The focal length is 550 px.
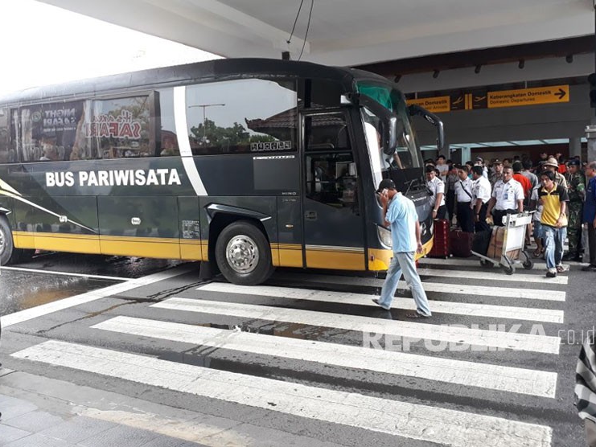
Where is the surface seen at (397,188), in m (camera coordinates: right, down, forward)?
(1.58, -0.56, 8.67)

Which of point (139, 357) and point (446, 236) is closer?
point (139, 357)

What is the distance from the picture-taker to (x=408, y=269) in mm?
7170

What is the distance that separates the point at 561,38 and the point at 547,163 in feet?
24.9

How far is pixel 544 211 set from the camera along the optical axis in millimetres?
9476

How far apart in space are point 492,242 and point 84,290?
24.0ft

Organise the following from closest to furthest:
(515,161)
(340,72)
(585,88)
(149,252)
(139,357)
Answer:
(139,357), (340,72), (149,252), (515,161), (585,88)

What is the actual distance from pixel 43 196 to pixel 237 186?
461 centimetres

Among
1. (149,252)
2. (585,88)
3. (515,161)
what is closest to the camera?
(149,252)

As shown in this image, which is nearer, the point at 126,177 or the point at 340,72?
the point at 340,72

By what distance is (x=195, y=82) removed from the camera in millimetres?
9280

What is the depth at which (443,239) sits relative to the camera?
11.4 meters

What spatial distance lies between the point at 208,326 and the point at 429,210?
466cm

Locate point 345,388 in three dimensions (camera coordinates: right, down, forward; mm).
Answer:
(443, 1541, 5092)

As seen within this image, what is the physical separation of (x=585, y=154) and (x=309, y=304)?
998 inches

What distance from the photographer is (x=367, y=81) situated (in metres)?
8.77

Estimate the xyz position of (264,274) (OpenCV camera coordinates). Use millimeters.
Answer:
(-568, 859, 9182)

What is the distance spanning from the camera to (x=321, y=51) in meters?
17.6

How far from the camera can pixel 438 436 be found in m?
4.11

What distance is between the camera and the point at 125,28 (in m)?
14.5

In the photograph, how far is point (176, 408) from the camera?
4.73 metres

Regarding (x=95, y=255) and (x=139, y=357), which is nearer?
(x=139, y=357)

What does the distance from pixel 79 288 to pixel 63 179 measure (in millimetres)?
2399
